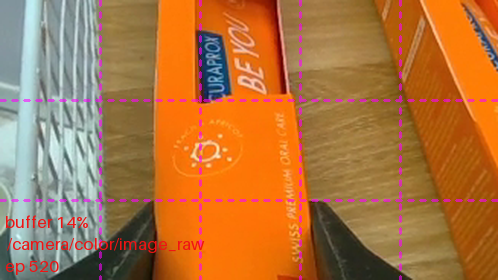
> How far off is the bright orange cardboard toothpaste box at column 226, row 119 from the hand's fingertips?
1.0 inches
